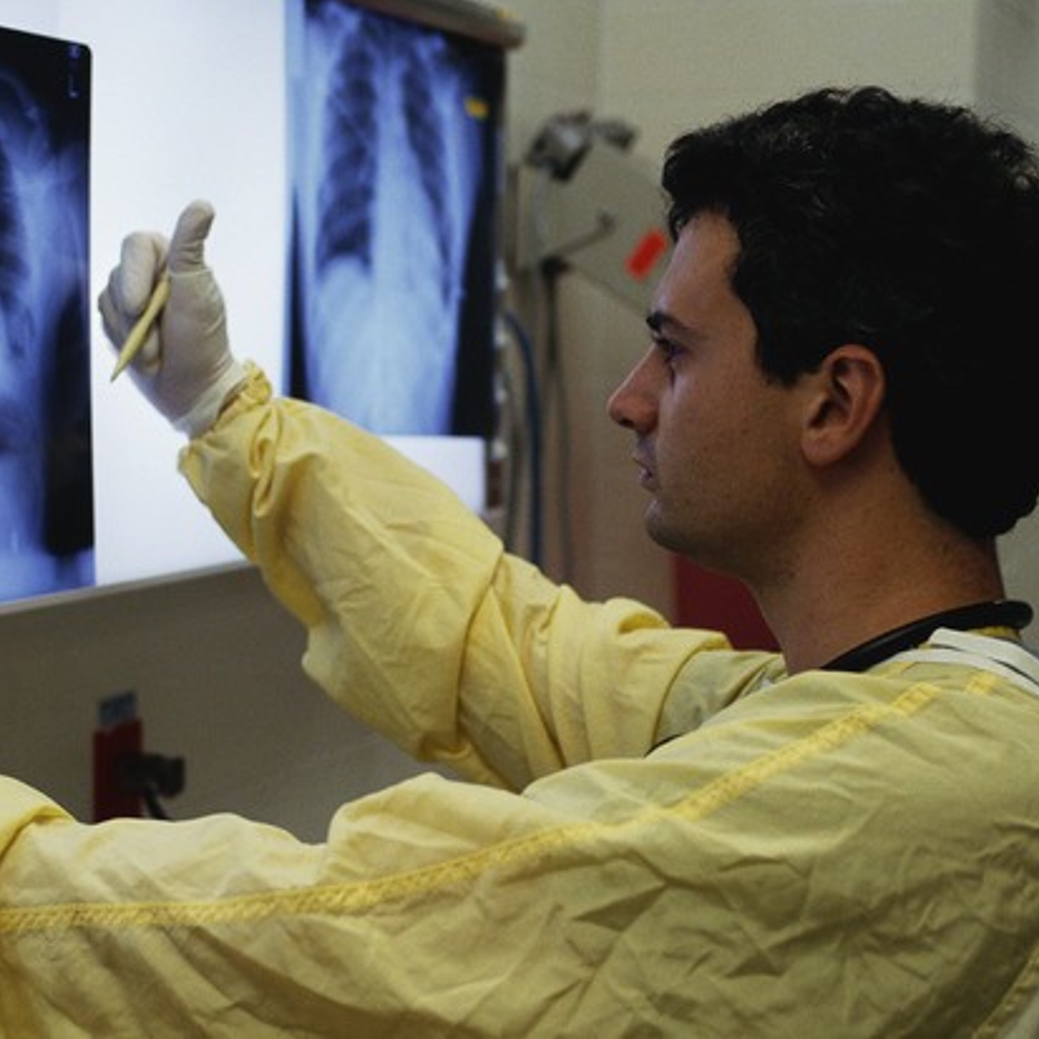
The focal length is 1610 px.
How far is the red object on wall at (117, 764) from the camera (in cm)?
159.0
